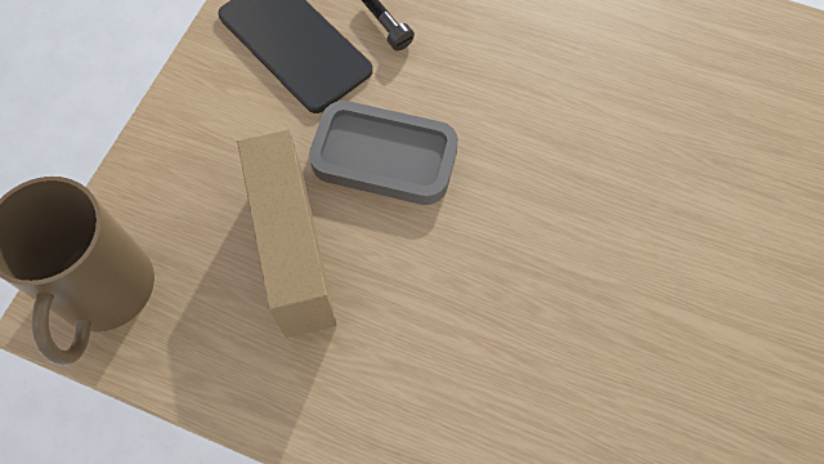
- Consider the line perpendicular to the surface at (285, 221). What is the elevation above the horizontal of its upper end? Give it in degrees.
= 90
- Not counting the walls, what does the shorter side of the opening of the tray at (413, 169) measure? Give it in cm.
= 5
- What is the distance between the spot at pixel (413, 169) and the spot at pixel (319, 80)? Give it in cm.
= 11
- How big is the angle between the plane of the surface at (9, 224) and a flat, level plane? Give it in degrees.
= 90
